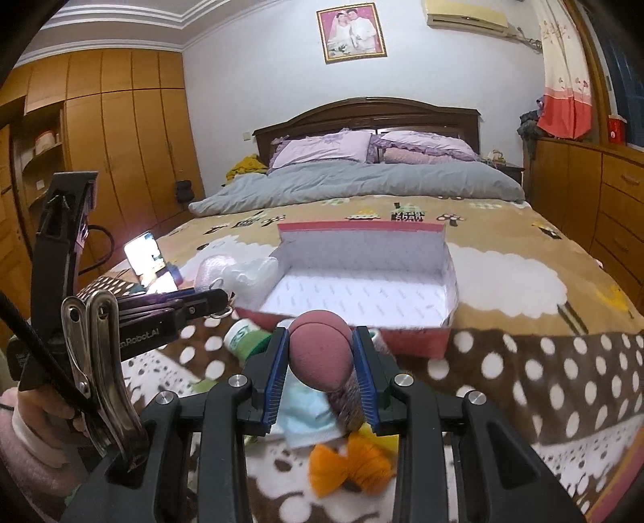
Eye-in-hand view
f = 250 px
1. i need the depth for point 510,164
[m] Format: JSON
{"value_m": 1.555}
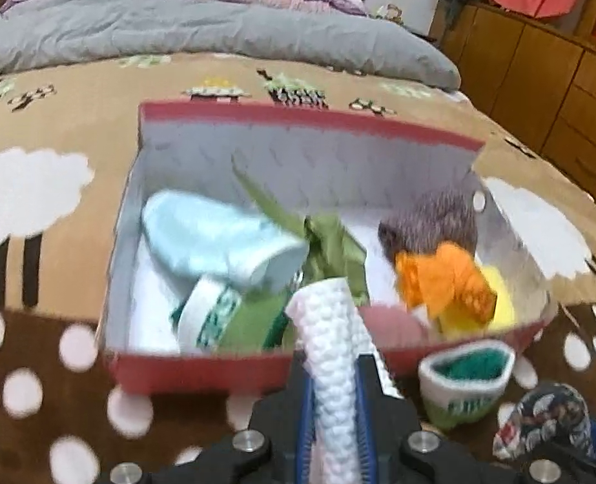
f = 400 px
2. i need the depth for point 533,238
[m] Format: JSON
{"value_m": 0.403}
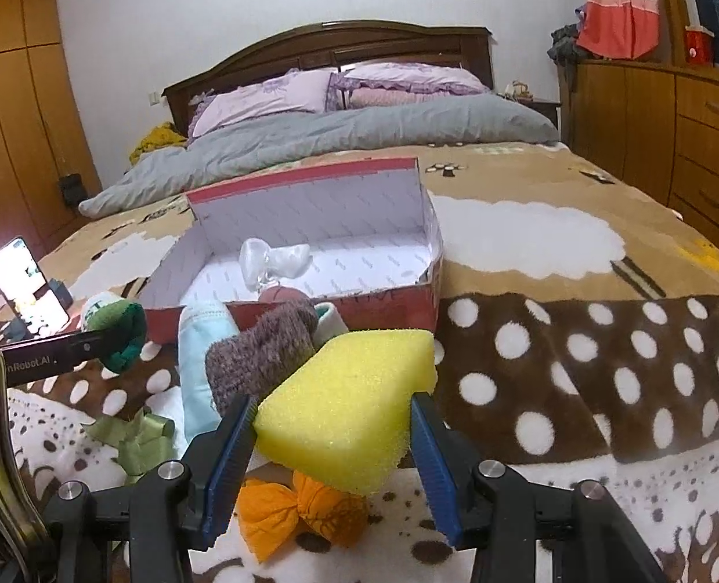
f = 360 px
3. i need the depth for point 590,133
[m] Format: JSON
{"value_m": 1.537}
